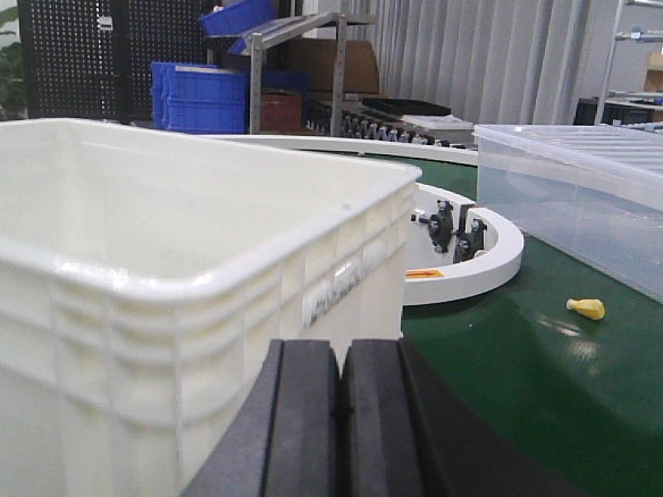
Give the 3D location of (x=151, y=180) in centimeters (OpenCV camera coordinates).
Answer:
(-17.4, -6.6, 54.7)

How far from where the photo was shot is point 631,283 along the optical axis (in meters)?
0.83

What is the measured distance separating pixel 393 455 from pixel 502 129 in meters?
1.17

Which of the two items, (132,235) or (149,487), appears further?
(132,235)

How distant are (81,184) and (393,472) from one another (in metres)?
0.58

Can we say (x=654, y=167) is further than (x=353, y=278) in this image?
Yes

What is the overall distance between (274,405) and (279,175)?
399 millimetres

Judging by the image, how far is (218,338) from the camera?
21.9 centimetres

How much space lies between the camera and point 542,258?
93.6cm

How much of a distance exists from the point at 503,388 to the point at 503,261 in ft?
0.90

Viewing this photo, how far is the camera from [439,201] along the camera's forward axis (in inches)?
46.20

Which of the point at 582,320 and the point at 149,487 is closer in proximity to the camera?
the point at 149,487

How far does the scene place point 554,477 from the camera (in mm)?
79

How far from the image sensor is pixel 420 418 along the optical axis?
0.09m

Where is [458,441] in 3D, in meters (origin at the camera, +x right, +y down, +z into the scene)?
(0.019, 0.029, 0.086)

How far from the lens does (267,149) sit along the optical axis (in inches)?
19.22

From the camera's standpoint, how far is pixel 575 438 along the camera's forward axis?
1.631ft

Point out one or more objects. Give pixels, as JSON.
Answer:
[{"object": "clear plastic tote", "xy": [595, 203]}]
